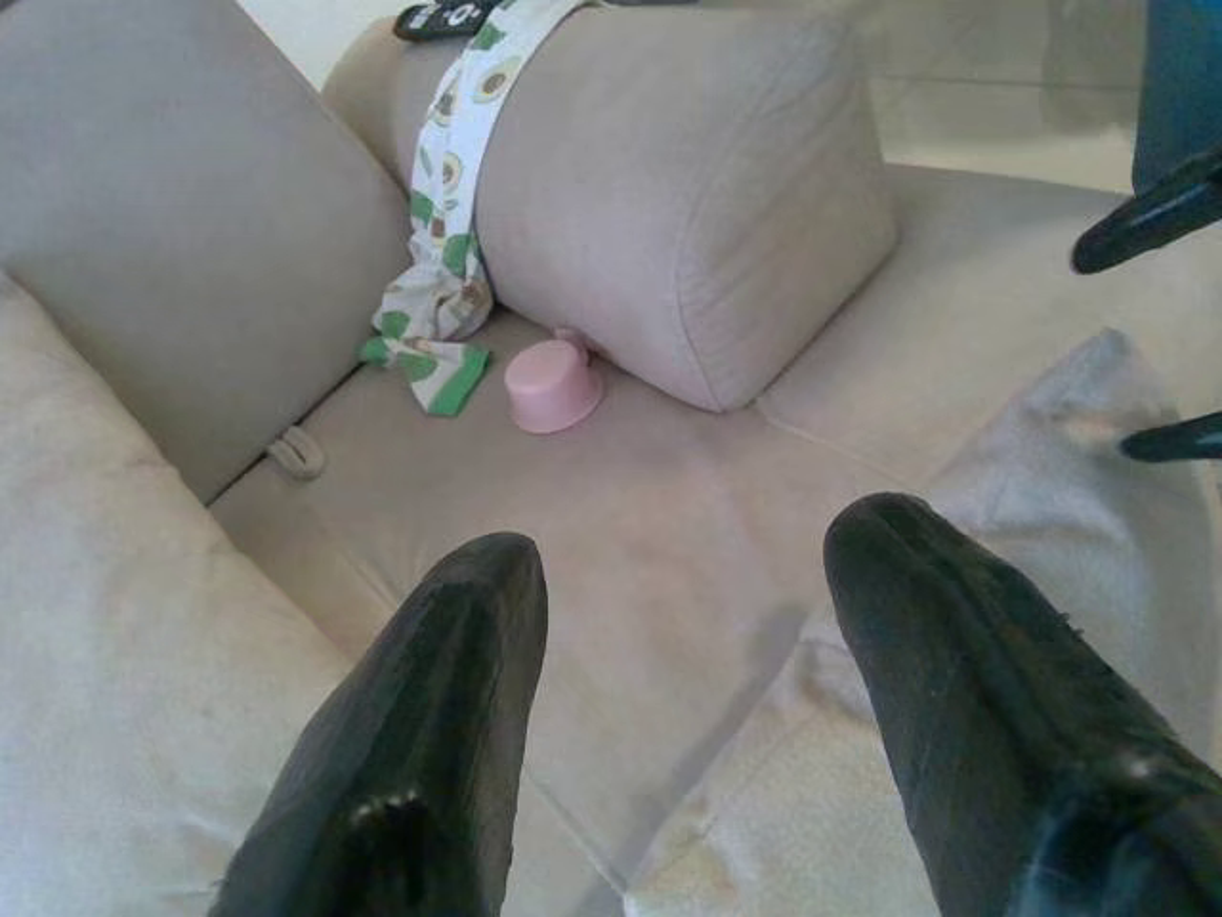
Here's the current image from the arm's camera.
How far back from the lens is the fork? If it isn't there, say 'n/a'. n/a
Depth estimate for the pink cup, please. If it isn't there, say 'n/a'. 603 mm.
